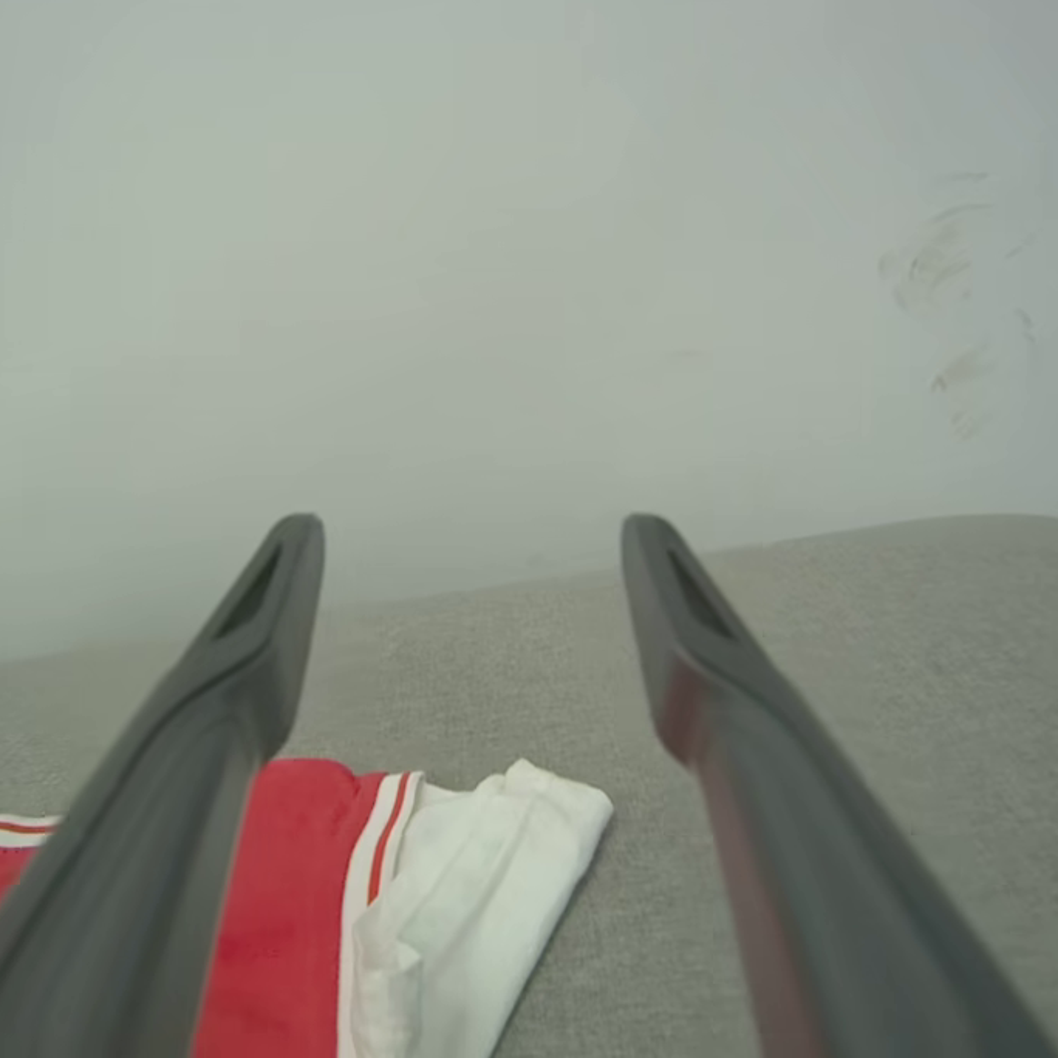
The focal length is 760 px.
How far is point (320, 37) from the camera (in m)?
0.508
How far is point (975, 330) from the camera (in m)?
0.573
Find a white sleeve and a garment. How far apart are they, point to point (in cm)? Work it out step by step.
White sleeve: pixel (455, 928), depth: about 23.5 cm
Garment: pixel (407, 877), depth: about 25.6 cm
Difference across the image: about 1.8 cm
Depth difference = 25.6 - 23.5 = 2.1 cm
Straight-line distance = sqrt(difference across the image^2 + depth difference^2) = sqrt(1.8^2 + 2.1^2) = 2.8 cm
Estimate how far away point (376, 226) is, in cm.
55.4
